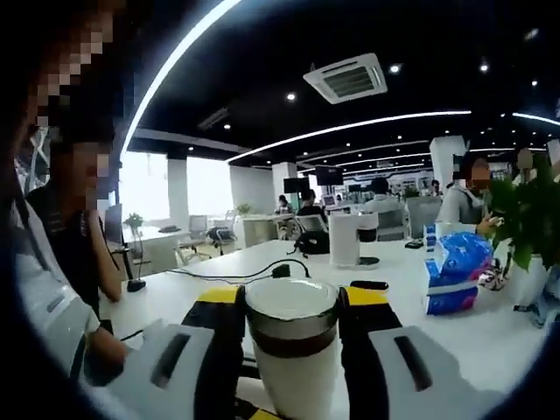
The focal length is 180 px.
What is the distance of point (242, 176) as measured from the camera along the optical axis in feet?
19.92

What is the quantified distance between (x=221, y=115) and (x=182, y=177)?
90.22 inches

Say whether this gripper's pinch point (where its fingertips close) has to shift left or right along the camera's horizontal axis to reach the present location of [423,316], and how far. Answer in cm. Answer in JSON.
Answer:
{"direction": "right", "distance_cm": 28.6}

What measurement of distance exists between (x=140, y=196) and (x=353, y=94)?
501.8cm

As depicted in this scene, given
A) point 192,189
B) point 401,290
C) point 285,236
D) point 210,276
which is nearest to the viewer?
point 401,290

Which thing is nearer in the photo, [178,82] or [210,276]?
[210,276]

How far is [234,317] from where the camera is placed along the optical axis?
0.07 meters

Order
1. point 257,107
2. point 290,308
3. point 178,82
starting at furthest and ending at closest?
point 257,107
point 178,82
point 290,308

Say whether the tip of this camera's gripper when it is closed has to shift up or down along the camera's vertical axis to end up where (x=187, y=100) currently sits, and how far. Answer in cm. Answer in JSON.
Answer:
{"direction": "up", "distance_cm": 196.5}

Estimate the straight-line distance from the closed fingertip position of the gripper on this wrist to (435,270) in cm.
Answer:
34.1

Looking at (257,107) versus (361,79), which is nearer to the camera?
(361,79)

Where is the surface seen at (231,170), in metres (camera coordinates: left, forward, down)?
(1.962, 5.848, -1.175)

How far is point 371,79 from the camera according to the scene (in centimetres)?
198.7

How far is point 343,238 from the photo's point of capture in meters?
0.69

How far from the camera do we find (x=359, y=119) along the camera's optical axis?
3.87 metres

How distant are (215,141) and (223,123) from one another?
3.482 ft

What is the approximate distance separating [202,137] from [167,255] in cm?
316.2

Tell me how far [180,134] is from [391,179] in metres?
6.29

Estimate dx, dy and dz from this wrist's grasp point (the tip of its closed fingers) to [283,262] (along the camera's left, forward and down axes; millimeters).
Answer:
(46, 717, 212)

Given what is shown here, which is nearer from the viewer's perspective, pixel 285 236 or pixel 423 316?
pixel 423 316

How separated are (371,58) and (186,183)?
515.8 centimetres

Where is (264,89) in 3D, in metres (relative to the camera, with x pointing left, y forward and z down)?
(0.448, 2.733, -2.012)

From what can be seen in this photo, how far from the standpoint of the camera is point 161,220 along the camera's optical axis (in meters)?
3.86

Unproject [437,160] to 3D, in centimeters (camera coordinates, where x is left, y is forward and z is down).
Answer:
(-428.2, 402.2, -131.5)

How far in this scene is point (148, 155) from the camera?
3.64 meters

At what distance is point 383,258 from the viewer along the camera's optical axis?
710 mm

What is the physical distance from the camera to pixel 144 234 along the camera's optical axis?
78.42 inches
